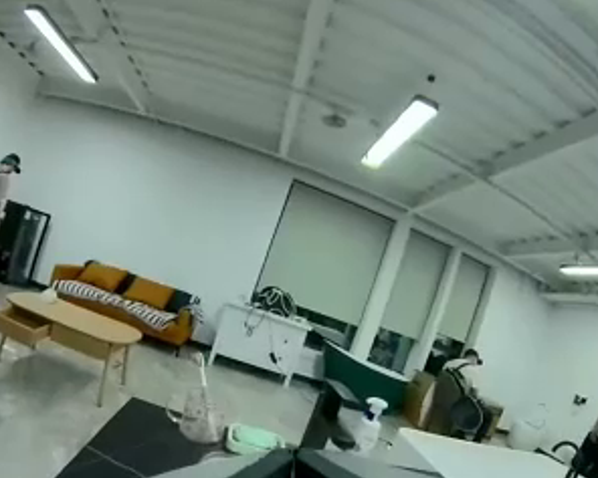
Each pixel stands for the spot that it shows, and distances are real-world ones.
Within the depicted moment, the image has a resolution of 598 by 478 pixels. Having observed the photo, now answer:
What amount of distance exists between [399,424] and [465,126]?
3254mm

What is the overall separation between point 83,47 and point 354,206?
3.903 m

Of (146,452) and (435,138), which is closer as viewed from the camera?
(146,452)

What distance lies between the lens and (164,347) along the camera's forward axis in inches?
122.45

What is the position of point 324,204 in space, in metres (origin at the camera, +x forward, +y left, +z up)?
(4.282, -0.349, 0.481)

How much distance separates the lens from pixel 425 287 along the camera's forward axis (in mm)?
4379

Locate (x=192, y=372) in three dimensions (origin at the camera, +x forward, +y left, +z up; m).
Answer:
(2.720, 1.062, -1.298)

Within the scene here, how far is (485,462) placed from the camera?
135.0cm

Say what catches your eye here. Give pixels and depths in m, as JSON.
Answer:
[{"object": "cup", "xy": [196, 406], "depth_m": 0.491}]

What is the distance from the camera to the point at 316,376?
12.328 ft

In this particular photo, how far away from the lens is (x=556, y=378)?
3.747 m

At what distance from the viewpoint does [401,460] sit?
1289 mm

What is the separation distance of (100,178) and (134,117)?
95.7 centimetres

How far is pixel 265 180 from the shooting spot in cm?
412.5

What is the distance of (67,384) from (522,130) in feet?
12.669

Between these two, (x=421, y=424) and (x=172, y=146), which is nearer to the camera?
(x=421, y=424)

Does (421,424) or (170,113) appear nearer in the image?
(421,424)

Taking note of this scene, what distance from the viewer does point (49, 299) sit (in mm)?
1783
